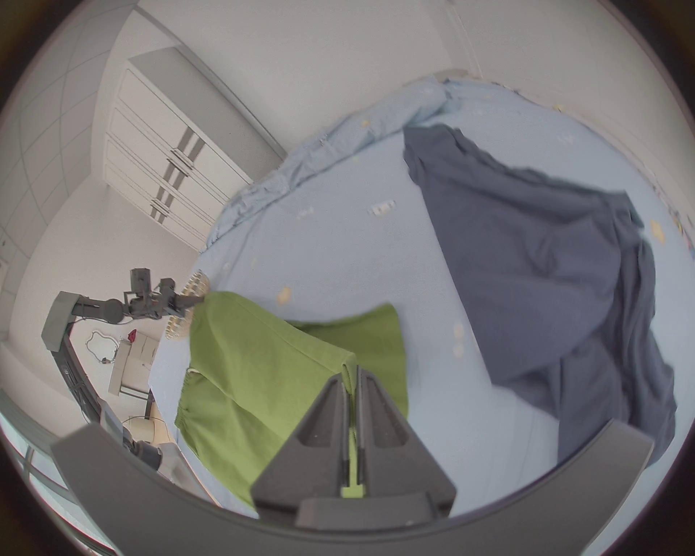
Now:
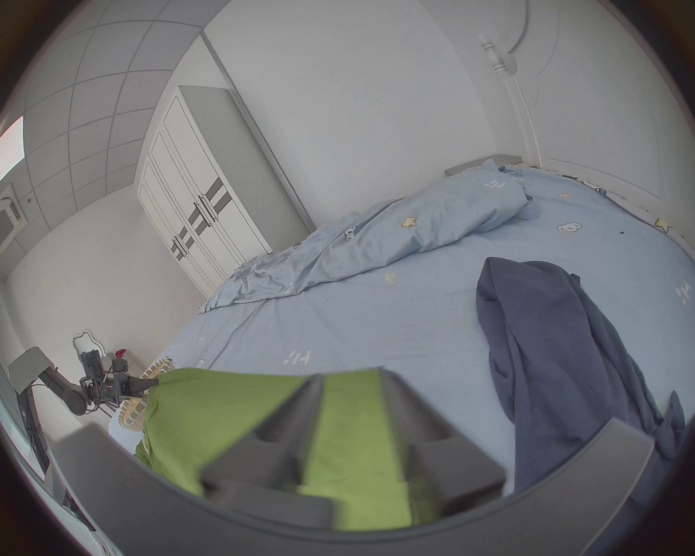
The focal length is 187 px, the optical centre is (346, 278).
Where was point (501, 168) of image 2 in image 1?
[444, 80]
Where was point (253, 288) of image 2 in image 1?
[251, 205]
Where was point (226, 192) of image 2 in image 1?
[198, 138]
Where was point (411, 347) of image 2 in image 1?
[370, 179]
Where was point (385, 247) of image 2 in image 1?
[350, 142]
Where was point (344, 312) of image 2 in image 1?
[329, 183]
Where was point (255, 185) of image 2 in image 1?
[223, 126]
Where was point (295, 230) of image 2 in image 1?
[270, 160]
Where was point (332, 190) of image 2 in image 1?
[297, 115]
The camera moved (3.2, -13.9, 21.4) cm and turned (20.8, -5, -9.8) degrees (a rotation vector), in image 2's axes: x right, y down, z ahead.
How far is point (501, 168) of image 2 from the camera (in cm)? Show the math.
Same point in image 1: (444, 80)
Lens distortion: too large to triangulate
Depth ≈ 52.7 cm
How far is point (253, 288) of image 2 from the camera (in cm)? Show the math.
Same point in image 1: (251, 205)
Lens distortion: too large to triangulate
Depth ≈ 68.2 cm
